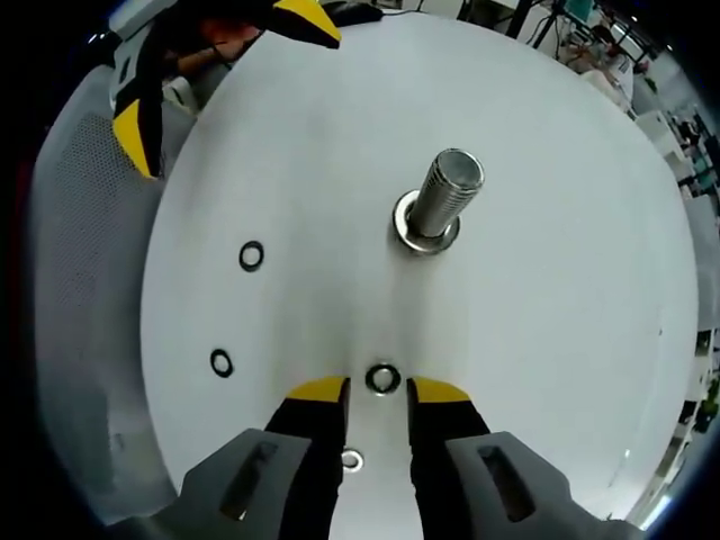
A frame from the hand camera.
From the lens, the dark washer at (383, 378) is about 5 inches away.
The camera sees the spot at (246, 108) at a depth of 6 inches.
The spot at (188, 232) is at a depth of 5 inches.
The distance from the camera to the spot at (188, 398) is 5 inches.
